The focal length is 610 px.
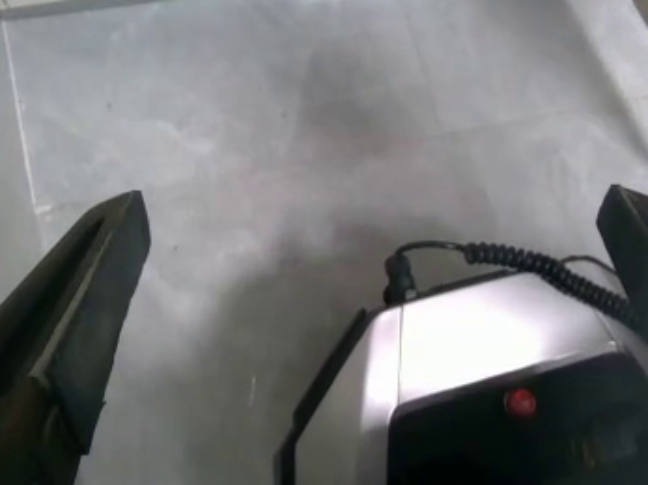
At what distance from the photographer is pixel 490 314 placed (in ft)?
1.874

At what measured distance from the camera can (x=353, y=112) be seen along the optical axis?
2.834ft

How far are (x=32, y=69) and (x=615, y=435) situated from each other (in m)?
0.811

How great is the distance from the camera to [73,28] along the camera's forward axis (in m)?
0.816

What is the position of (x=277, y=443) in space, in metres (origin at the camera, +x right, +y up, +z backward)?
(-0.062, -0.253, -0.769)

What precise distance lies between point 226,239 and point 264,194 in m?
0.079

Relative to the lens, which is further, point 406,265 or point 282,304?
point 282,304

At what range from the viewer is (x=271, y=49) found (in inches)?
33.83

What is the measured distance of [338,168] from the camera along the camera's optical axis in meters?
0.844

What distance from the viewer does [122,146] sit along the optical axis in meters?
0.802

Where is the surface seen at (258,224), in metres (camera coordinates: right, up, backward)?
(-0.090, 0.023, -0.813)

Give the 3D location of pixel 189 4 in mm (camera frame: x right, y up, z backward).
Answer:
(-191, 333, -849)

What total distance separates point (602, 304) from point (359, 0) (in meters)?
0.565

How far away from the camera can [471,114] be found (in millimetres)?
892

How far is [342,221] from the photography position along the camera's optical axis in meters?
0.832

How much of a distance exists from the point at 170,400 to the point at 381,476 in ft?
1.106

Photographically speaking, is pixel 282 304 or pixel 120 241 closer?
pixel 120 241

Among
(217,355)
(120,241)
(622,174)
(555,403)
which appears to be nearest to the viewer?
(120,241)

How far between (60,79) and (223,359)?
1.400 feet

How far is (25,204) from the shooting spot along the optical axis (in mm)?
743

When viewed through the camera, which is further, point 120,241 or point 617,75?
point 617,75

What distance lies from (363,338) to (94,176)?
443 millimetres

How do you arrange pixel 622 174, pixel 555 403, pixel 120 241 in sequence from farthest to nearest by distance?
pixel 622 174 > pixel 555 403 > pixel 120 241
